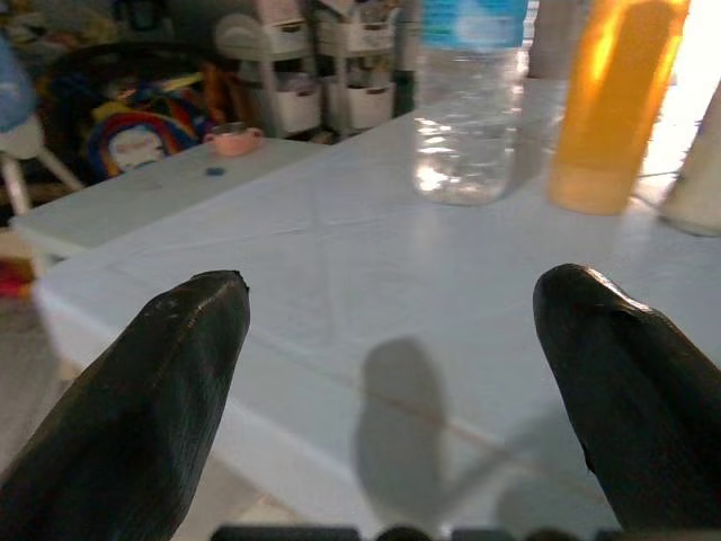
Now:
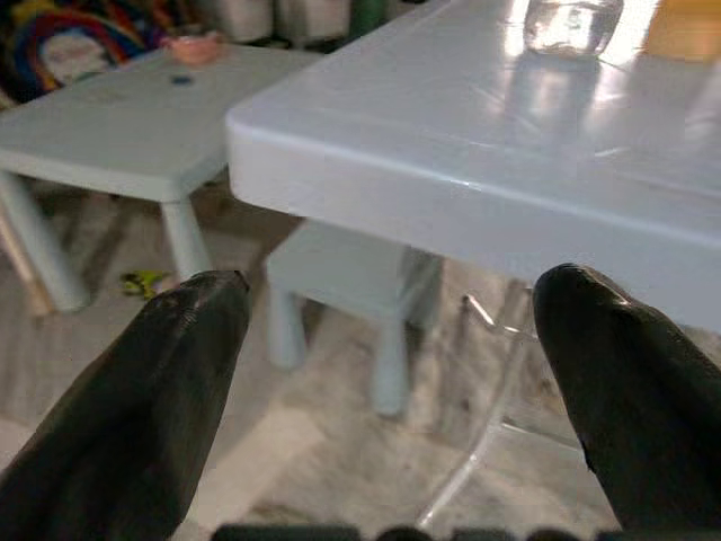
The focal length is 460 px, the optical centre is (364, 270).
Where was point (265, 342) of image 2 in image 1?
hidden
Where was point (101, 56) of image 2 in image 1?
[158, 149]
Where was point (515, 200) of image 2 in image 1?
hidden
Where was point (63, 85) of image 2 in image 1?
[123, 172]
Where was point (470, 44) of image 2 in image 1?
[374, 180]
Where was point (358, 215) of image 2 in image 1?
hidden
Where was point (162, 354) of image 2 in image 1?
on the gripper
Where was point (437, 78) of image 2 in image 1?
[294, 226]
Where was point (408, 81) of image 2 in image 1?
[261, 230]
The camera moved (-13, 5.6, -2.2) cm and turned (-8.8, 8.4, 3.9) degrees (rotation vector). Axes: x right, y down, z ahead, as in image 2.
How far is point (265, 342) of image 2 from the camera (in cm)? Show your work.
Match in image 1: hidden, so can't triangulate
Depth by eye ≈ 107.1 cm
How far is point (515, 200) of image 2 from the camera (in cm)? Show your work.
Match in image 1: hidden, so can't triangulate
Depth by eye ≈ 17.6 cm
